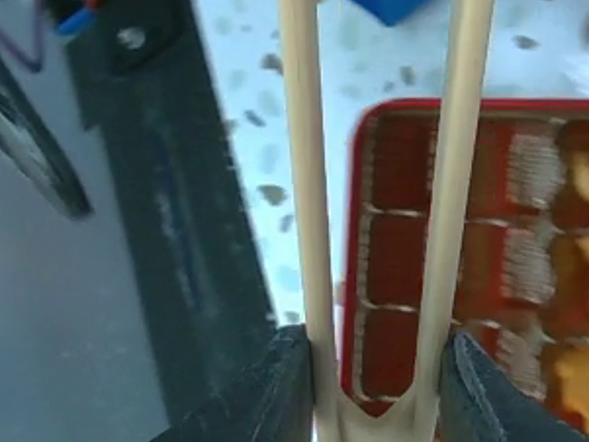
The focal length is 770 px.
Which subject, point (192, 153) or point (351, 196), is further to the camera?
point (192, 153)

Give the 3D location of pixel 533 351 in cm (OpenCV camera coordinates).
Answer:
(9.5, 5.2, 29.8)

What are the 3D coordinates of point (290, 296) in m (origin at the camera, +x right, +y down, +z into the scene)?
(-0.001, 0.043, 0.445)

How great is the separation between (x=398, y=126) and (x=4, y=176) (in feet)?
1.363

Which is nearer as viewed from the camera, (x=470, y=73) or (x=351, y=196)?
(x=470, y=73)

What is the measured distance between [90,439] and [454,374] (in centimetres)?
51.3

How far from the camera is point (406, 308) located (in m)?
0.351

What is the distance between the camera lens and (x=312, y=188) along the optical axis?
12.0cm

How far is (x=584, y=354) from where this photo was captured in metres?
0.288

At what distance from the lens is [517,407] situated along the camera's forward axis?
0.100 metres

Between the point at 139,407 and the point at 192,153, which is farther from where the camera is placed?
the point at 139,407

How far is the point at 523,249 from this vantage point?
326 mm

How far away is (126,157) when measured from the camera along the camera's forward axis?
1.762 feet

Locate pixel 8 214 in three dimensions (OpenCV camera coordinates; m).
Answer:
(-0.228, -0.005, 0.650)

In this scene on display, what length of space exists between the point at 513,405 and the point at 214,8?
16.39 inches

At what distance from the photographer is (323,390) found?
13.2cm

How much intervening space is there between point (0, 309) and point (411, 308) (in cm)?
43.0

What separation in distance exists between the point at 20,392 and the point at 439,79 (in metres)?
0.453

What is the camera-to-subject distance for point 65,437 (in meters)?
0.605

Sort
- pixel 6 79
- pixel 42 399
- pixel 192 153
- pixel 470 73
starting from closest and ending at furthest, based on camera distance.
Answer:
pixel 470 73 → pixel 6 79 → pixel 192 153 → pixel 42 399

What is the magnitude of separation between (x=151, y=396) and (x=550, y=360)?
12.33 inches

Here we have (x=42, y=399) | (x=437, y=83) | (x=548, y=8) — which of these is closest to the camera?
(x=548, y=8)

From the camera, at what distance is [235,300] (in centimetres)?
47.2
